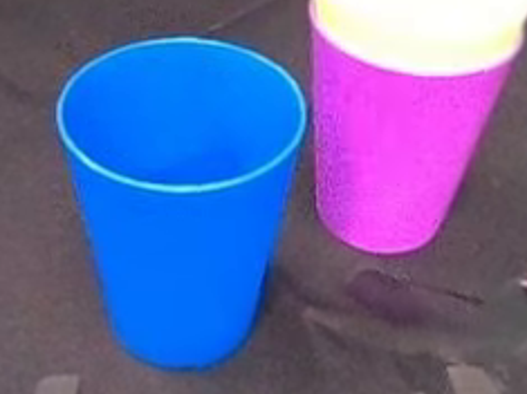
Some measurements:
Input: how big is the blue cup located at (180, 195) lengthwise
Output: 9.3cm.
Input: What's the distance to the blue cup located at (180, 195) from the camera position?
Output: 20.2cm.
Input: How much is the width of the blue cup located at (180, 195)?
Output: 5.6cm.
